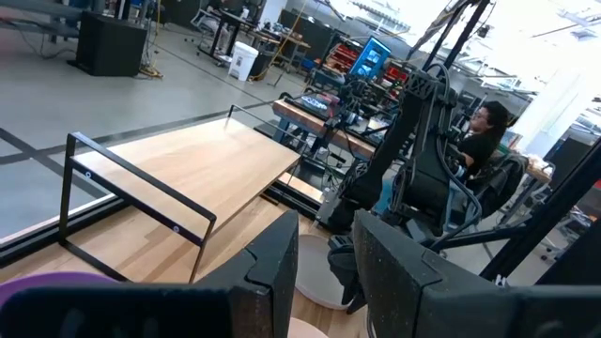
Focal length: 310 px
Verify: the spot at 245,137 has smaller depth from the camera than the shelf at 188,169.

No

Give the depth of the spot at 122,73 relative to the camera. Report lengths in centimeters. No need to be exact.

The spot at 122,73 sits about 352 centimeters away.

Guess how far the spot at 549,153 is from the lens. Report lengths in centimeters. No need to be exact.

I'd say 386 centimeters.

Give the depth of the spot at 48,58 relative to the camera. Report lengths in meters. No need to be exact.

Close to 3.12 meters.

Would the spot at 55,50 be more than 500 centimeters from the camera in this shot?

No

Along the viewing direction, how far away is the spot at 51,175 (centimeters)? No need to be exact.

I'd estimate 175 centimeters.

